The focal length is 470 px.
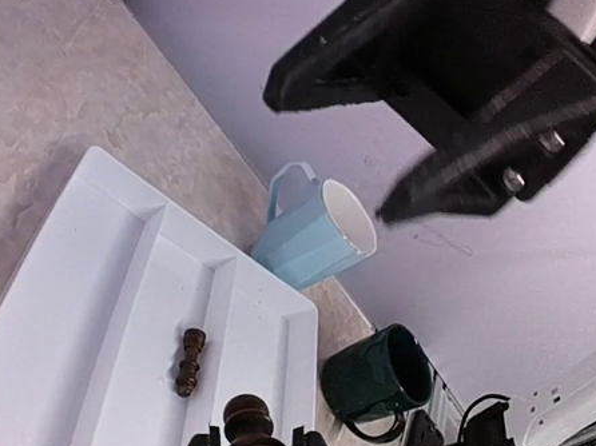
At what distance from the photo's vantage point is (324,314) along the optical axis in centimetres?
54.2

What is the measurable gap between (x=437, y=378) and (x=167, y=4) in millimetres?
691

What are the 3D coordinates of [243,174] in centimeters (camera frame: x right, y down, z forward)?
(-6.4, -5.8, 56.0)

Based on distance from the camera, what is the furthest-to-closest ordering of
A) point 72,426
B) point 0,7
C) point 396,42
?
1. point 0,7
2. point 72,426
3. point 396,42

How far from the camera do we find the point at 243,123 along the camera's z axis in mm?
643

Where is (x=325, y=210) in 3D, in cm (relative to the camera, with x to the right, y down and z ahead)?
(2.4, -1.1, 41.5)

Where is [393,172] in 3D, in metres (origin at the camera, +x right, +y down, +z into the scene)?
(0.124, -0.064, 0.602)

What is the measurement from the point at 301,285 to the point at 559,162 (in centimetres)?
34.4

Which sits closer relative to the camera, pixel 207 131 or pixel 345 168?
pixel 207 131

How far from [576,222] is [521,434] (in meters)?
0.28

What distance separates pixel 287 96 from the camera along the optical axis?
0.405 feet

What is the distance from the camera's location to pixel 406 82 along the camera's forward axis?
15.4 centimetres

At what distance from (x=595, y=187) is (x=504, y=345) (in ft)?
0.85

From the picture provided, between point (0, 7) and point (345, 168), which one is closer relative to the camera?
point (0, 7)

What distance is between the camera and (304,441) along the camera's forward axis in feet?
0.28

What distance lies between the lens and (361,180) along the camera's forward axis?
619mm

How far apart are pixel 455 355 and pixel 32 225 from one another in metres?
0.60

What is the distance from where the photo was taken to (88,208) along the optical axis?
347mm

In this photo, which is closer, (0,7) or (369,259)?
(0,7)

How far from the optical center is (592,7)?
12.2cm

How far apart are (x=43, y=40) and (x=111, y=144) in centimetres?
13.8

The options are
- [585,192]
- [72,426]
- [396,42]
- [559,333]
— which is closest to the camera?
[396,42]

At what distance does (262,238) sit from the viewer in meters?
0.47
